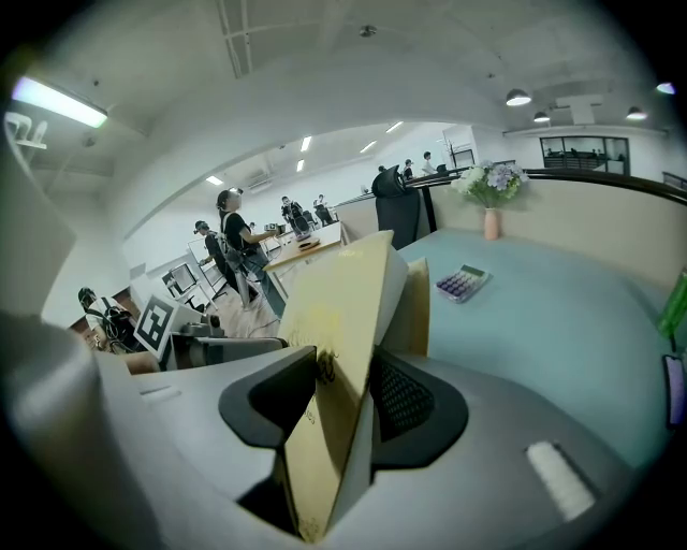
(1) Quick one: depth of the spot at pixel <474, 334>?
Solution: 26.2 cm
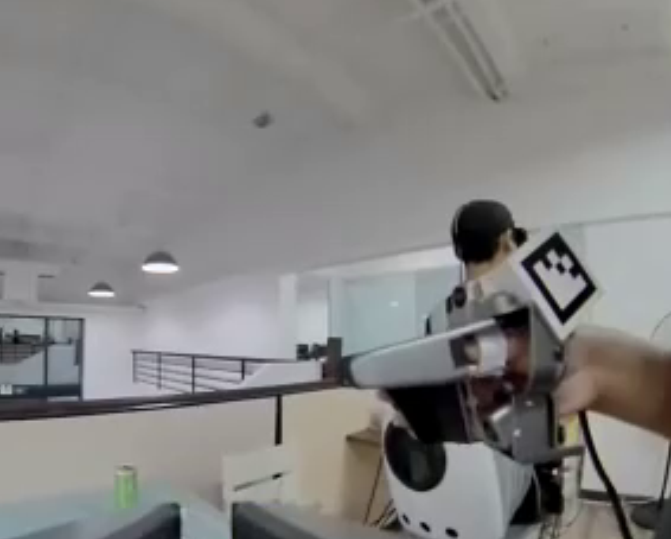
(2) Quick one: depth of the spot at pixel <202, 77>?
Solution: 294.7 cm
